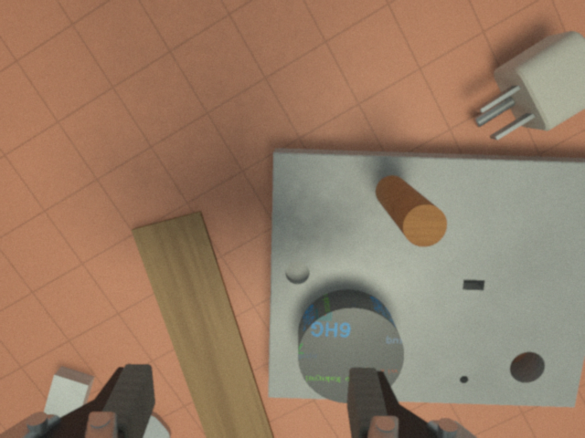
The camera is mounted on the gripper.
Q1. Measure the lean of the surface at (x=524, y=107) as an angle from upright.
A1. approx. 0 degrees

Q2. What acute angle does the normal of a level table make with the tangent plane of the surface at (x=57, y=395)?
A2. approx. 90 degrees

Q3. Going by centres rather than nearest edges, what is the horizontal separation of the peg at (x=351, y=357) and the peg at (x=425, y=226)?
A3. approx. 68 millimeters

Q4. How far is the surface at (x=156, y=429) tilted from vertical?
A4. approx. 90 degrees

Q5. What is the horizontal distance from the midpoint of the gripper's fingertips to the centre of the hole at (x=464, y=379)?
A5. approx. 102 millimeters

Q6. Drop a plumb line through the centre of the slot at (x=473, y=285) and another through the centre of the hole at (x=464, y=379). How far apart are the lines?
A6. approx. 47 millimeters

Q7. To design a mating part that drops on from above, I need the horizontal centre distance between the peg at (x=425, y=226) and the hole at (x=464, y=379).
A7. approx. 96 millimeters

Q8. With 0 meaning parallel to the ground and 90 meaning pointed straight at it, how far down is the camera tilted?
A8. approx. 76 degrees

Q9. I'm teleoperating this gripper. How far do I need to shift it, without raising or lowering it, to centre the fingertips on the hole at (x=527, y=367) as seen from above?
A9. approx. 126 millimeters

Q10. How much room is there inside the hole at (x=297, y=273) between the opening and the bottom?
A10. approx. 5 millimeters

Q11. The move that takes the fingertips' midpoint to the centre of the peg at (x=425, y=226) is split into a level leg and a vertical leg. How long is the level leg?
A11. approx. 68 millimeters

